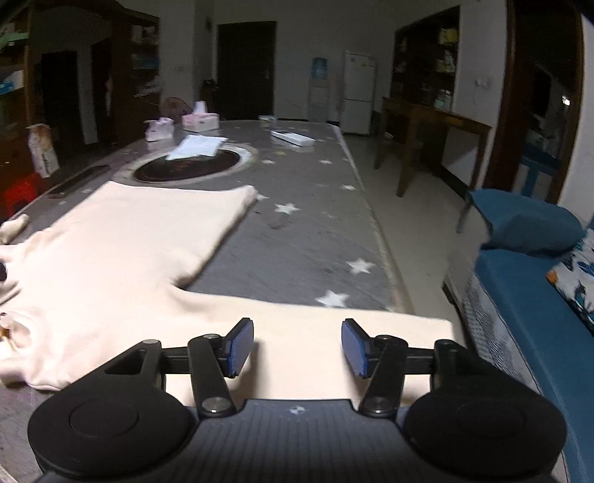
The image puts the spot at (x=389, y=340) at a depth of nine centimetres.
The spot at (x=310, y=36) lies at roughly three hundred forty-nine centimetres from the camera.
Seen from the camera, the spot at (x=144, y=127) lies at a depth of three hundred eighteen centimetres.
The spot at (x=155, y=70) sits three hundred two centimetres from the camera.
Looking through the camera, the spot at (x=374, y=117) is about four hundred four centimetres away.
As far as I can tell, the spot at (x=121, y=76) is two hundred forty-nine centimetres from the camera.
From the viewpoint of this photo, the spot at (x=134, y=101) is two hundred eighty-two centimetres away.
